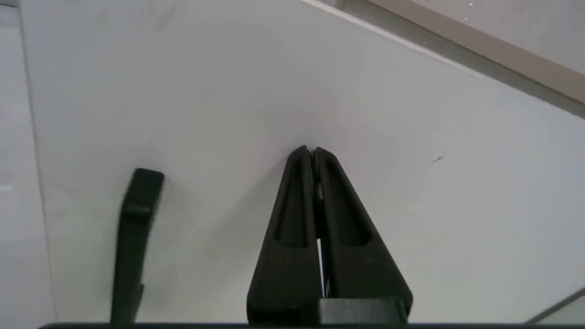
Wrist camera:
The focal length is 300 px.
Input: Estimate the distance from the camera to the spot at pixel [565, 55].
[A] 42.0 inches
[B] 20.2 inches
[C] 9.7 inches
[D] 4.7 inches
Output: [C] 9.7 inches
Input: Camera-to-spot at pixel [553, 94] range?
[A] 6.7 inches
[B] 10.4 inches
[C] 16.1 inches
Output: [B] 10.4 inches
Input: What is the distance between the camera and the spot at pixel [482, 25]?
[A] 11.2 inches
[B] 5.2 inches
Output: [A] 11.2 inches
